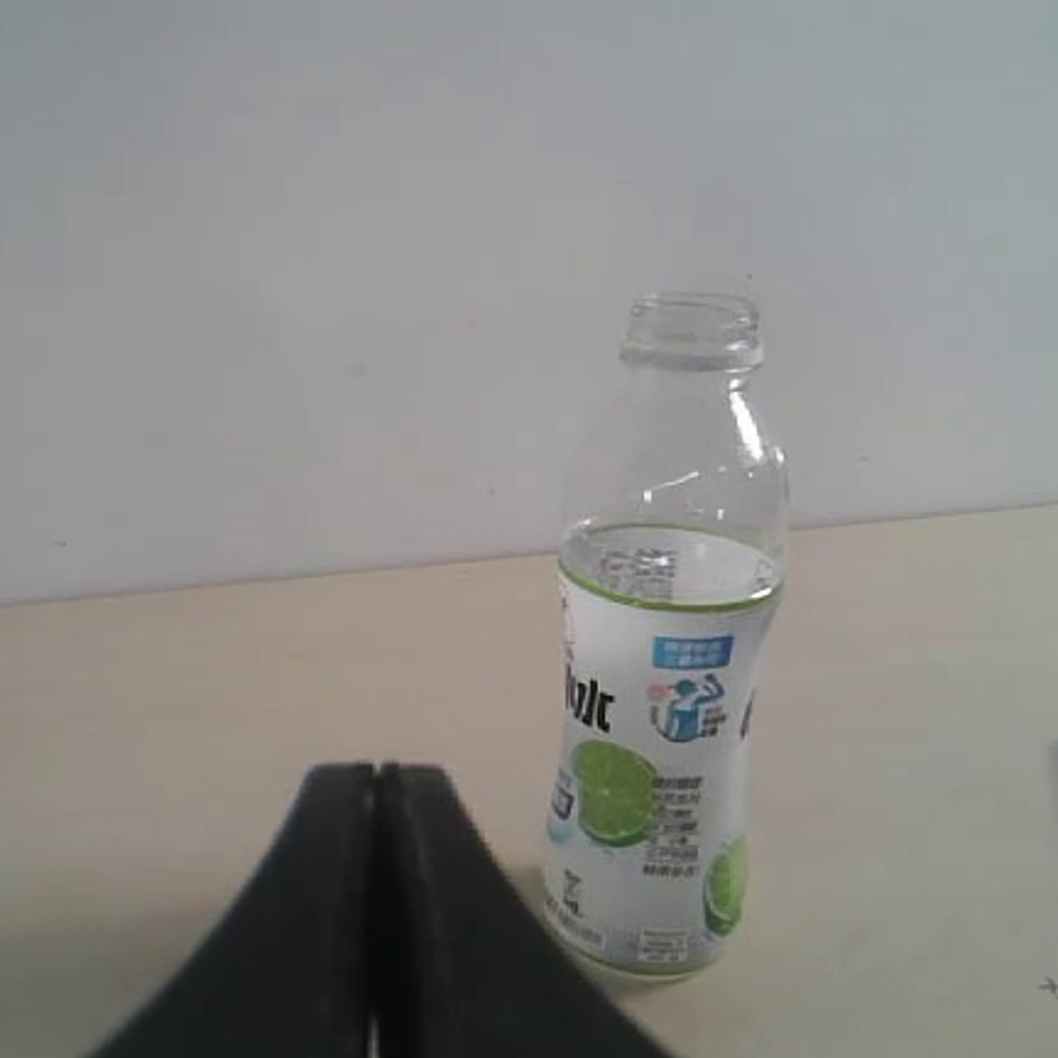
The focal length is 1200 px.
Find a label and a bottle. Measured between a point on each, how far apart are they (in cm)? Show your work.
Label: pixel (642, 863), depth ≈ 39.6 cm
Bottle: pixel (677, 495), depth ≈ 36.2 cm
Gap in the image plane ≈ 11.9 cm
Depth gap = 39.6 - 36.2 = 3.4 cm
Total distance = √(gap in the image plane² + depth gap²) = √(11.9² + 3.4²) = 12.4 cm
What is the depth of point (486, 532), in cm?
72.2
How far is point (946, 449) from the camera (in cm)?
77.4
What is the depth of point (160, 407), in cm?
65.0
